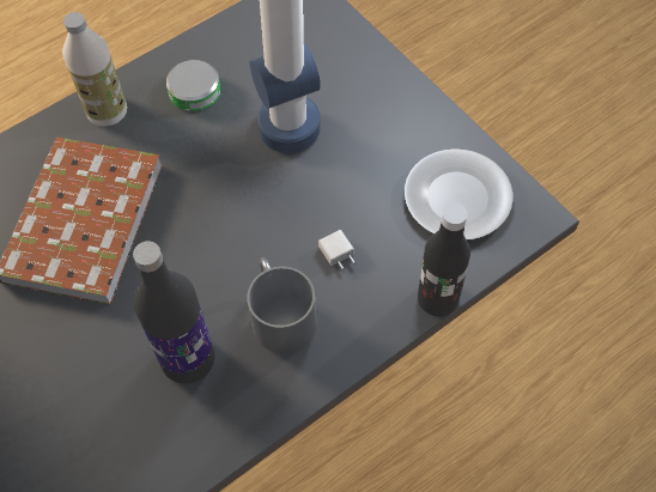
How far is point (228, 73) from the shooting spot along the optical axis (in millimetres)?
1522

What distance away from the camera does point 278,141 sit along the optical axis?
1414mm

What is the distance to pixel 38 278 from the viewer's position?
4.284ft

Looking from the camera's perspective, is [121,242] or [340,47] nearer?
[121,242]

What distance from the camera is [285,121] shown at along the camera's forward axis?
1.399m

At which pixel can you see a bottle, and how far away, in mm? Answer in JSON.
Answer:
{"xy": [444, 263], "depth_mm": 1170}

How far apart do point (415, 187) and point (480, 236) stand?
0.127 meters

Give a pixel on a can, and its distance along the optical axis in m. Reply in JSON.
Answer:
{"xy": [193, 85], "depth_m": 1.466}

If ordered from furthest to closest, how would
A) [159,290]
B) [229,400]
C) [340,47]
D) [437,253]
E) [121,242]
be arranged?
1. [340,47]
2. [121,242]
3. [229,400]
4. [437,253]
5. [159,290]

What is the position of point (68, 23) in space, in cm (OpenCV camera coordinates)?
(-37.1, -31.9, 130.5)

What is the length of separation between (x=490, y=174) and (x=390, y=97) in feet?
0.711

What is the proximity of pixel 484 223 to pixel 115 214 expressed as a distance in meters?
0.548

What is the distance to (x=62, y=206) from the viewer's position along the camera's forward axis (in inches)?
53.74

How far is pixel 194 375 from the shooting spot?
1.236 meters

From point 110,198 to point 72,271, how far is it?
5.12 inches

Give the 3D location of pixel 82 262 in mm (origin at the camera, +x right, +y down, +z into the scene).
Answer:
(-354, 24, 1317)

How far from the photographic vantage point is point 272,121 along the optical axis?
1.422 meters

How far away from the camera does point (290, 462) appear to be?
199.4 centimetres
